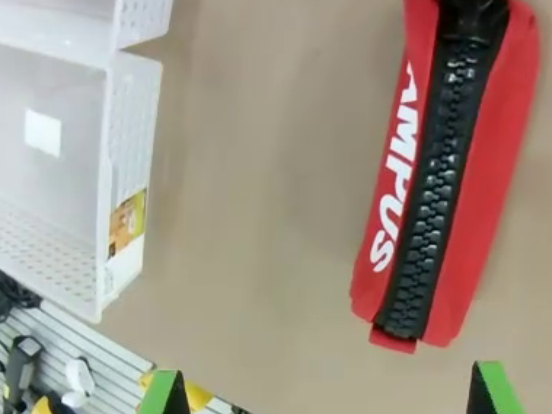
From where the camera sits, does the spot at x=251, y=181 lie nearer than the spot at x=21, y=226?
yep

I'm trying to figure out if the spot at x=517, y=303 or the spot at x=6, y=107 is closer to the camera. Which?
The spot at x=517, y=303 is nearer the lens.

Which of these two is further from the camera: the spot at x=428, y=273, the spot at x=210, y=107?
Probably the spot at x=210, y=107.

